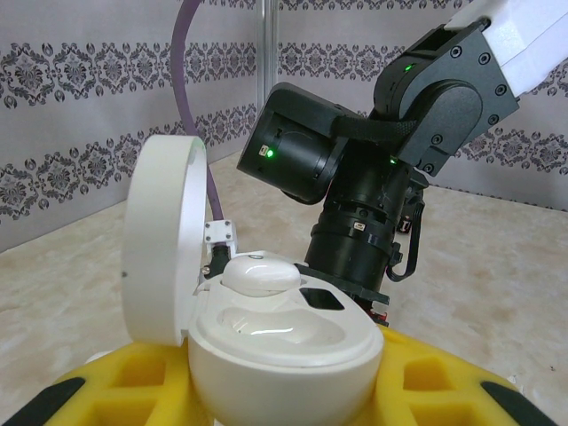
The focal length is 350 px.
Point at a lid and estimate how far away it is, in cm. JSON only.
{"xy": [164, 219], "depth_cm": 5.5}
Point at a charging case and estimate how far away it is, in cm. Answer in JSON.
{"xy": [285, 351], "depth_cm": 5.6}
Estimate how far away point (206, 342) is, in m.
0.061
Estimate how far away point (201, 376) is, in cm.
6.1
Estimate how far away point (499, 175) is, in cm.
67.9
